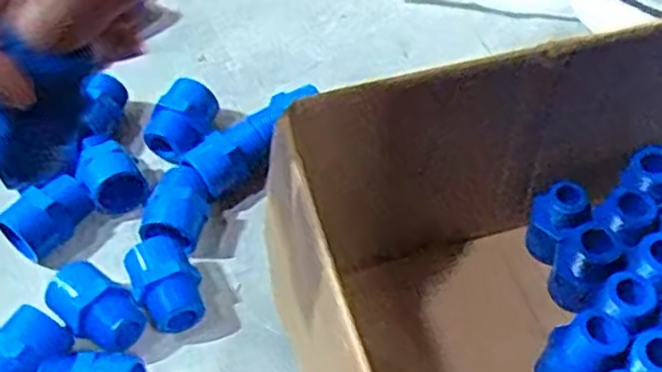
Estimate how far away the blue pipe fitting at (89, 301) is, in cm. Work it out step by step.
Opposite edges: (52, 278), (139, 339)
Actual size ≈ 5.4 cm
Apparent size = √((139 - 52)² + (339 - 278)²) = 106 px
Focal length ≈ 750 px
Distance from the camera = focal length × actual size / apparent size = 750 × 5.4 / 106 = 38.2 cm
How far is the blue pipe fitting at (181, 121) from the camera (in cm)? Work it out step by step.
Opposite edges: (209, 90), (149, 150)
Actual size ≈ 5.1 cm
Apparent size = √((209 - 149)² + (150 - 90)²) = 85 px
Distance from the camera = focal length × actual size / apparent size = 750 × 5.1 / 85 = 45.0 cm
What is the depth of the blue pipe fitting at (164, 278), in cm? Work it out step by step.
Opposite edges: (140, 241), (192, 328)
Actual size ≈ 5.3 cm
Apparent size = √((192 - 140)² + (328 - 241)²) = 101 px
Distance from the camera = focal length × actual size / apparent size = 750 × 5.3 / 101 = 39.4 cm
